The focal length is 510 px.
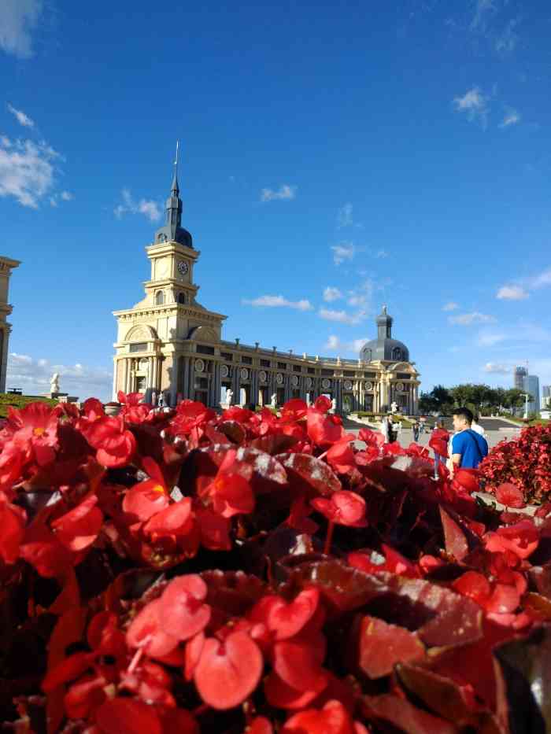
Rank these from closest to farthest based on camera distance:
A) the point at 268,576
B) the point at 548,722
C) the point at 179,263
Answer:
the point at 548,722 → the point at 268,576 → the point at 179,263

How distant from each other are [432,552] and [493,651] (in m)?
0.78

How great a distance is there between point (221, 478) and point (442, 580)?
1.93 feet

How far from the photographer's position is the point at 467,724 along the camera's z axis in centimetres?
79

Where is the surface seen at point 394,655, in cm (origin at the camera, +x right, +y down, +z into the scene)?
(21, 50, 88)

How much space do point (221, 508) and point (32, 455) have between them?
25.5 inches

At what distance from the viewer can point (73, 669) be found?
925 mm

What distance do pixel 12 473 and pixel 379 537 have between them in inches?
42.6

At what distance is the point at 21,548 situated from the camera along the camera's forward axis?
3.38ft

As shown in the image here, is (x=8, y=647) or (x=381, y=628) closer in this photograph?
(x=381, y=628)

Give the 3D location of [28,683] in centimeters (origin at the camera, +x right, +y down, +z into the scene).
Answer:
(-52, 67, 108)

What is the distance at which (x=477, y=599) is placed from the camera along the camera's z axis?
43.8 inches

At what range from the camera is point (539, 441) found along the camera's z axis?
10531 mm

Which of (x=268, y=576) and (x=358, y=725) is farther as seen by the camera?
(x=268, y=576)

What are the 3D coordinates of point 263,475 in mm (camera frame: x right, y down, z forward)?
(-32, 289, 1363)

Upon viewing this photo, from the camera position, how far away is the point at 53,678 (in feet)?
2.97

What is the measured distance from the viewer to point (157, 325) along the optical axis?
55.6 metres

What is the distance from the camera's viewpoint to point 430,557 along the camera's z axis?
4.33 feet

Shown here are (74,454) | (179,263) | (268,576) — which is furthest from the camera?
(179,263)

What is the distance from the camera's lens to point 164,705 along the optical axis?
0.83m

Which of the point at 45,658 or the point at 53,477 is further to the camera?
the point at 53,477

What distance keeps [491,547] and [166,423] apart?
1.58 m

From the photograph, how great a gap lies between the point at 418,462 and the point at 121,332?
195ft
